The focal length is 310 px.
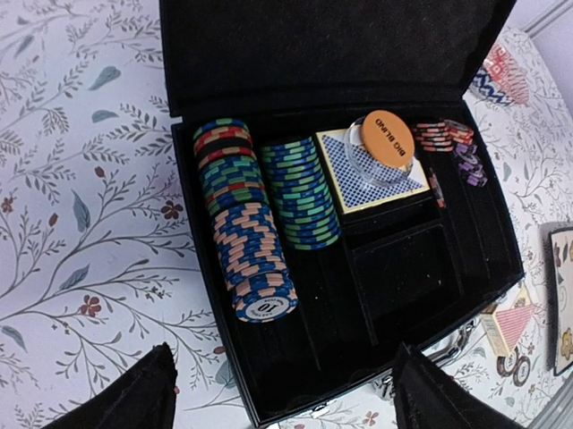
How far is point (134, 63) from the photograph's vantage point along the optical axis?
0.729ft

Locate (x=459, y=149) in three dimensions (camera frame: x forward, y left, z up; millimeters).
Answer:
(258, -170, 59)

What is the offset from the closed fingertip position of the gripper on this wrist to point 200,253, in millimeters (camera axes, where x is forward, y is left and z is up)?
(77, 49, 27)

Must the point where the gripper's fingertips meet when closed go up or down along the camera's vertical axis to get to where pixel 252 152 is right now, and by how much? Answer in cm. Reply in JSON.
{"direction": "up", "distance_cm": 8.9}

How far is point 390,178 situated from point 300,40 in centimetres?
12.1

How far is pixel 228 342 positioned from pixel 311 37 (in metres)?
0.198

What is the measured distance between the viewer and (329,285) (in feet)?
0.658

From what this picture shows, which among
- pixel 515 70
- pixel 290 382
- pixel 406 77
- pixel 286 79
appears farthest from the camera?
pixel 515 70

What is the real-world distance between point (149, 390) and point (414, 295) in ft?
0.726

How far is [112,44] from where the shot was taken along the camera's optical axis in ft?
0.722

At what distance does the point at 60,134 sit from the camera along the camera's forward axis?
0.629ft

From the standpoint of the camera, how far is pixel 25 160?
7.05 inches

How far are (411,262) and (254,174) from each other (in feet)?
0.499

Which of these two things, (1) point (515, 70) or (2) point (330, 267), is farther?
(1) point (515, 70)

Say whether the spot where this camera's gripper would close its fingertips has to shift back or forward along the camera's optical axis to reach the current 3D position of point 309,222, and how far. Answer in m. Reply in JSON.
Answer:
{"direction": "forward", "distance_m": 0.093}

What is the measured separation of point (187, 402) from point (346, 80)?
0.882 feet

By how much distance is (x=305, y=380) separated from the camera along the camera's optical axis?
0.595 ft

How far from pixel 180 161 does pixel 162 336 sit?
117 millimetres

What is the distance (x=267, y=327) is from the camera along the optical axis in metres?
0.189

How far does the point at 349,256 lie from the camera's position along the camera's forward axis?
206mm

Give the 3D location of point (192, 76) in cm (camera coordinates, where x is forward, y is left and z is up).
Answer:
(16.4, 5.4, 8.0)

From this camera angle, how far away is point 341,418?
7.86 inches

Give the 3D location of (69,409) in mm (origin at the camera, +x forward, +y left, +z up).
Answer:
(148, 154, -143)

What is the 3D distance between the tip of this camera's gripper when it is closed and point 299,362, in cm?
10.4

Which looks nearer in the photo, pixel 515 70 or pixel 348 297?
pixel 348 297

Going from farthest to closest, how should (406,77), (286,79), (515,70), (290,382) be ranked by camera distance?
1. (515,70)
2. (406,77)
3. (286,79)
4. (290,382)
